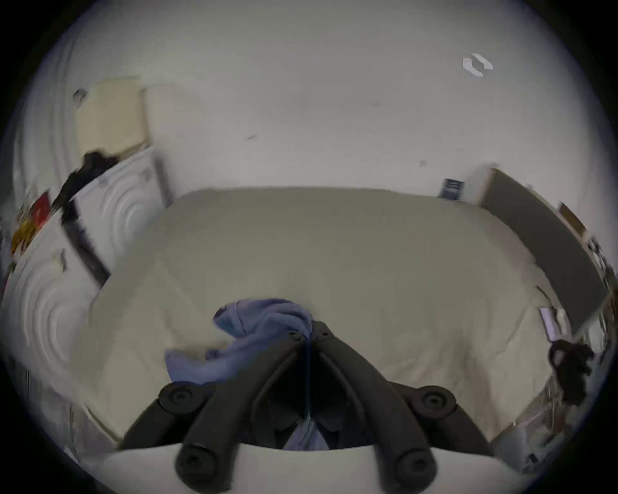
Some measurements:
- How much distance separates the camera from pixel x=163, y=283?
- 41.9 cm.
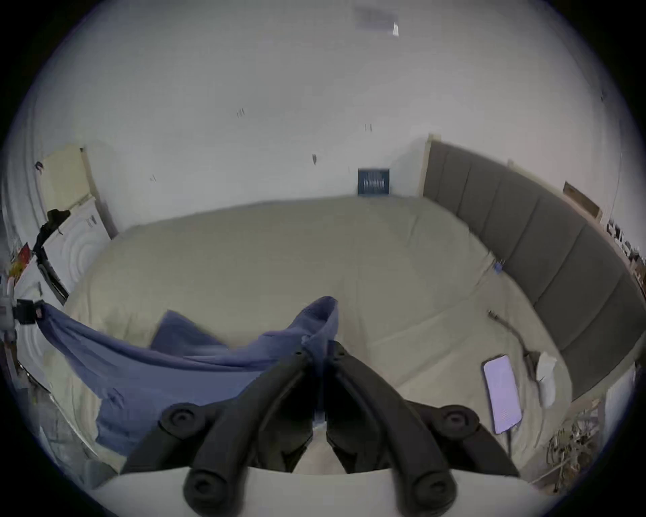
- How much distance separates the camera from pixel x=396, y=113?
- 72.7 cm.
